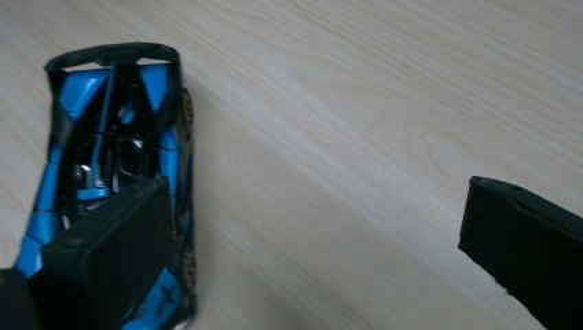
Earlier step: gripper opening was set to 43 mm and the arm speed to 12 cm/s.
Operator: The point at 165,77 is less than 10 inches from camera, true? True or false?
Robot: true
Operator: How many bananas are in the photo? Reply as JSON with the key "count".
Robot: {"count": 0}
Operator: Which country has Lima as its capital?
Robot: Peru
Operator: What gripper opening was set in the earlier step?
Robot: The gripper opening was set to 43 mm.
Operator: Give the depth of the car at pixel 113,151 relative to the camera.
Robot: ~5.6 inches
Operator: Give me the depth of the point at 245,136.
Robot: ~7.0 inches
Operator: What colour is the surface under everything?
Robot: Pale beige
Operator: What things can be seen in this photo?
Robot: A blue and black toy car on a wood-grain surface, with the gripper's black fingers at the edges.
